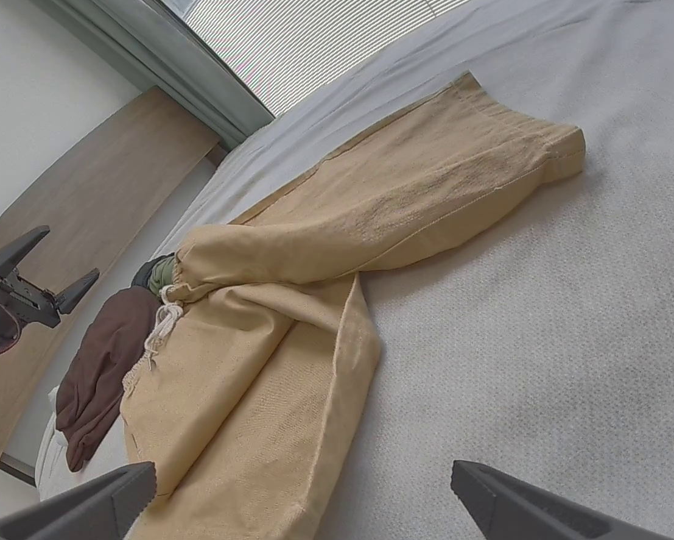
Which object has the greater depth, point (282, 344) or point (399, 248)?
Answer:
point (282, 344)
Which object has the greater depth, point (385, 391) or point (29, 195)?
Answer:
point (29, 195)
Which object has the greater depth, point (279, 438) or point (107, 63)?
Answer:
point (107, 63)
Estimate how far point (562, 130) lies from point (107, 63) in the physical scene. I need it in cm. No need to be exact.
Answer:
roughly 169 cm
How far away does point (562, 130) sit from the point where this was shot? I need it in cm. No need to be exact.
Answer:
roughly 16 cm
